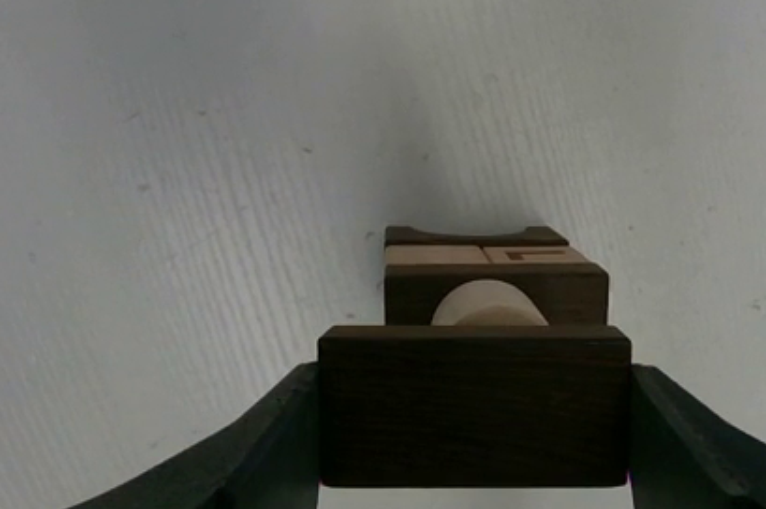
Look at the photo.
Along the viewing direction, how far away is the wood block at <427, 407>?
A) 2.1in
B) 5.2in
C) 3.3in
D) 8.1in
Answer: B) 5.2in
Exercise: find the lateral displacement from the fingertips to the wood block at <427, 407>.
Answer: Left 0.4in
